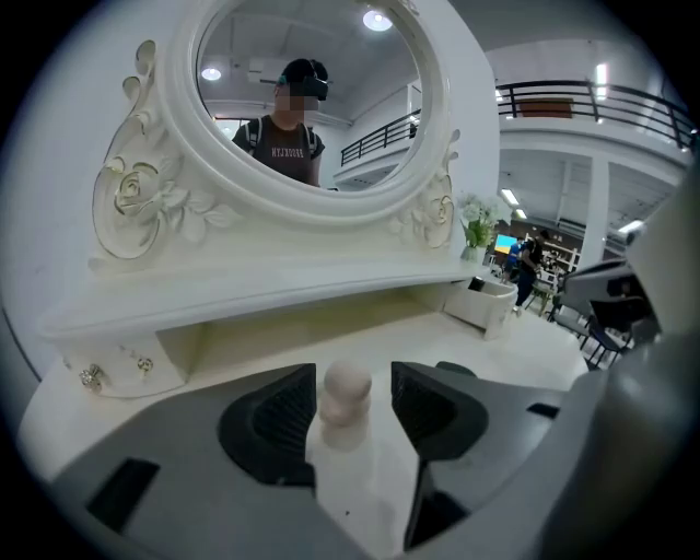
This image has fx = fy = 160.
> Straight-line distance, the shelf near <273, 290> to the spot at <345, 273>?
Around 2.9in.
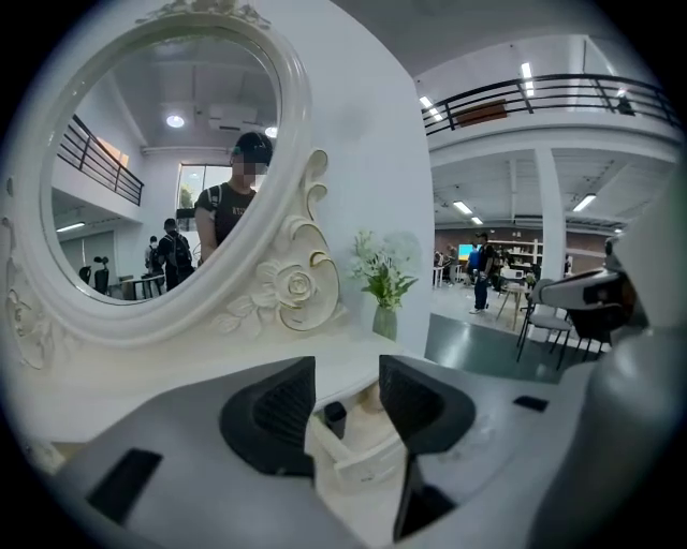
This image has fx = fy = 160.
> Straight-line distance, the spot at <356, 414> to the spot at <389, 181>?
Around 21.1in.
